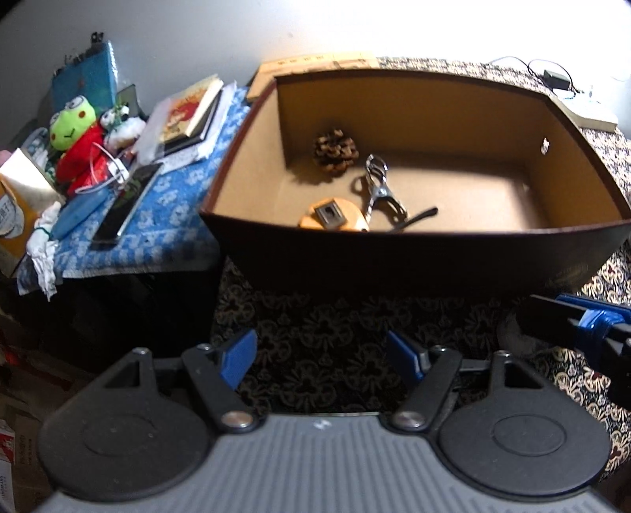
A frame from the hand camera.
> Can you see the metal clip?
Yes.
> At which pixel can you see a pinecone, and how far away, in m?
(335, 152), 0.30 m
